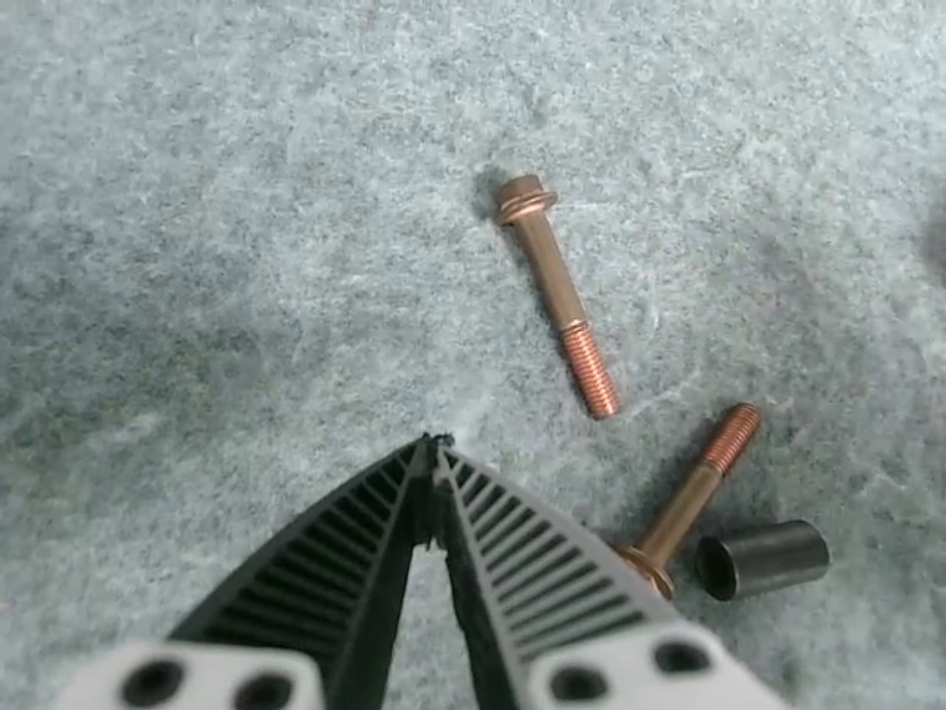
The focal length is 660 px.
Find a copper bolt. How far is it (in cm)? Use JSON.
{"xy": [523, 200], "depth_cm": 19.3}
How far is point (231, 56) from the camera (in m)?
0.194
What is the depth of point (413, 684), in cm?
16.5
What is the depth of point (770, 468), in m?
0.213
